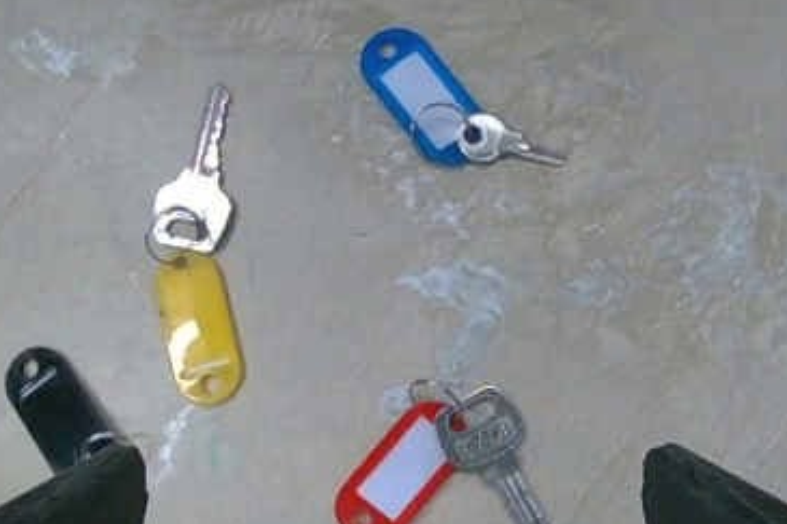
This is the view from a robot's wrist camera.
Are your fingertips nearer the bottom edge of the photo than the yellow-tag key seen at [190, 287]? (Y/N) Y
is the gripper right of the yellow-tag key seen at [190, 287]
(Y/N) Y
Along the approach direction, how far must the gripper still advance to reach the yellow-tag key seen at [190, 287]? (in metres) 0.105 metres
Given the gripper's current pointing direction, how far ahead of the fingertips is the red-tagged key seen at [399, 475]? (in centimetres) 5.3 centimetres
